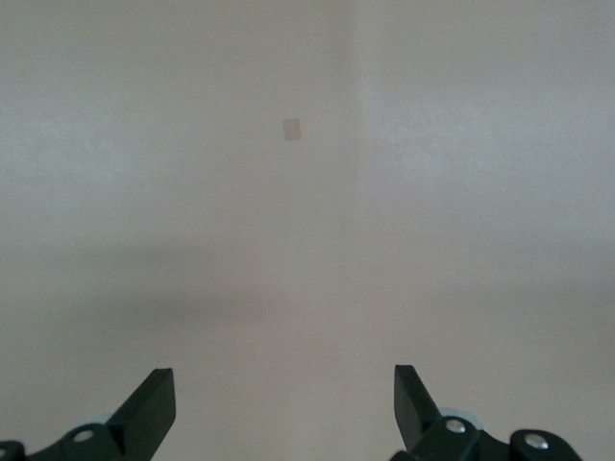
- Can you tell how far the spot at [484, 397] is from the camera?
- 60.6 cm
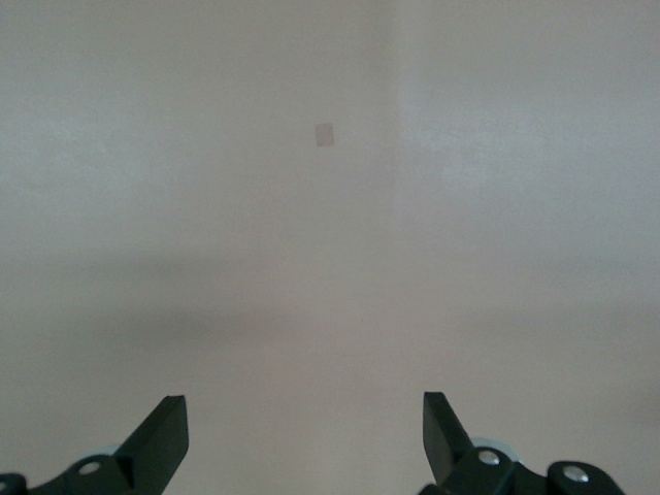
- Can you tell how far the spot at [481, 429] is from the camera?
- 60.0 cm
